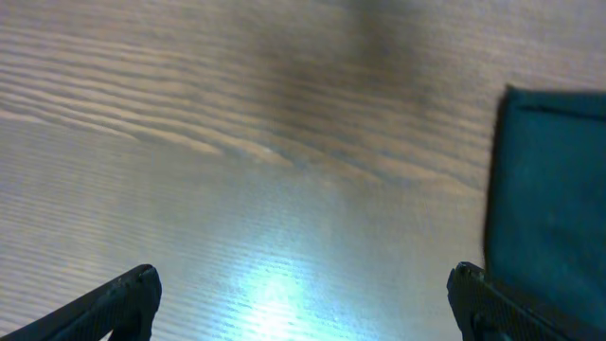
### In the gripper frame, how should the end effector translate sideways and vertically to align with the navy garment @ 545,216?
Go 0.196 meters to the right and 0.070 meters down.

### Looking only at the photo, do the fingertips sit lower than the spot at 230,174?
Yes.

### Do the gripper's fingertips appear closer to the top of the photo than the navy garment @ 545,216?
No.

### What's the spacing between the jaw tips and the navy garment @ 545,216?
Around 0.248 meters to the navy garment @ 545,216.

